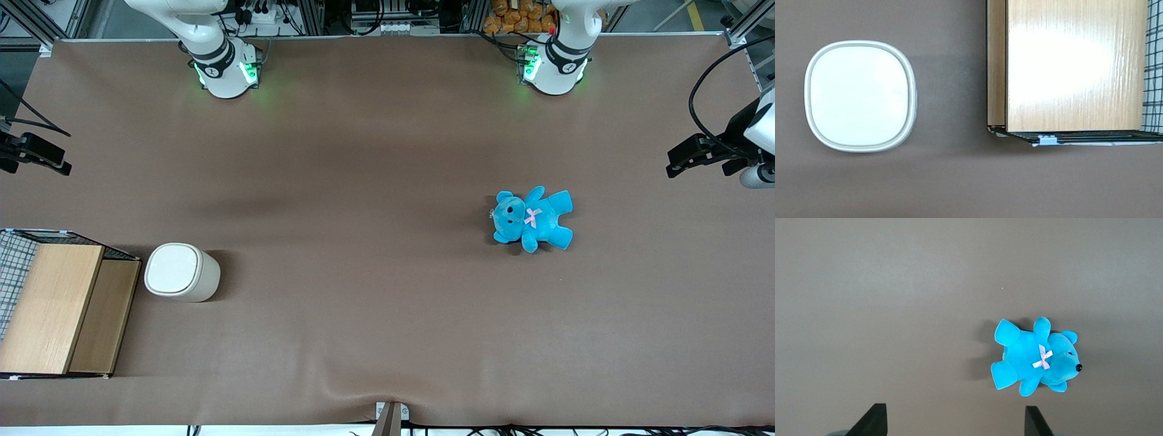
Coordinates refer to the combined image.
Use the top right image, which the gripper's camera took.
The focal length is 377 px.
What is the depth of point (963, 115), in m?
0.58
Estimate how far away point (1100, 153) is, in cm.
59.5
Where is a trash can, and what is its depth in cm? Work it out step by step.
Position in the image: (860, 95)
Opposite edges: (804, 96), (917, 96)
Size in pixels = 917 − 804 = 113 px
True size ≈ 13.2 cm
Distance from the camera = focal length × true size ÷ size in pixels = 377 × 13.2 ÷ 113 = 44.0 cm
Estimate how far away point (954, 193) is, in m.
0.60
